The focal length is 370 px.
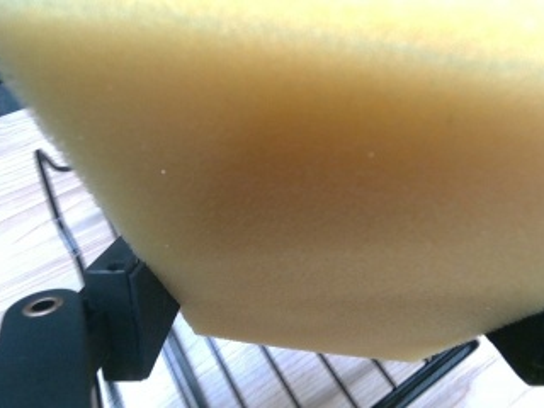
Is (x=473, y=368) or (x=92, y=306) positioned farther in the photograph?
(x=473, y=368)

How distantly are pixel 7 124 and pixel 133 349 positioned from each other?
0.298 m

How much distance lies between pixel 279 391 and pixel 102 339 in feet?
0.413

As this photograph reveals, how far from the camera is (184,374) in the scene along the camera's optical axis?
17.9cm

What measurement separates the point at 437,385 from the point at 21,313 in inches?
6.88

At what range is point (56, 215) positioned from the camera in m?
0.239

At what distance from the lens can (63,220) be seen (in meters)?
0.236

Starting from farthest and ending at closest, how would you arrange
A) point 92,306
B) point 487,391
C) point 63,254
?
point 63,254, point 487,391, point 92,306

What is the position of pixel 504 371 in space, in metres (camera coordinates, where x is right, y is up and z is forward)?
(0.111, -0.080, 0.172)

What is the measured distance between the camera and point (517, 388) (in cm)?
16.8

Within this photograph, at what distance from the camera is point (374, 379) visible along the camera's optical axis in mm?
173

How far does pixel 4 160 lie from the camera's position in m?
0.270

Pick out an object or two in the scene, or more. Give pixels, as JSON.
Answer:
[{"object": "yellow sponge", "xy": [364, 189]}]

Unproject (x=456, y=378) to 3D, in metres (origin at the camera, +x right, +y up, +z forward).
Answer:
(0.088, -0.083, 0.172)

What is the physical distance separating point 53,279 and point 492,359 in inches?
9.32

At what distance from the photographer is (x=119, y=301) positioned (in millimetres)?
71

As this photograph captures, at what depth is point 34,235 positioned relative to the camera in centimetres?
23.0

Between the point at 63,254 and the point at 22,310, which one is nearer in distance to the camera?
the point at 22,310
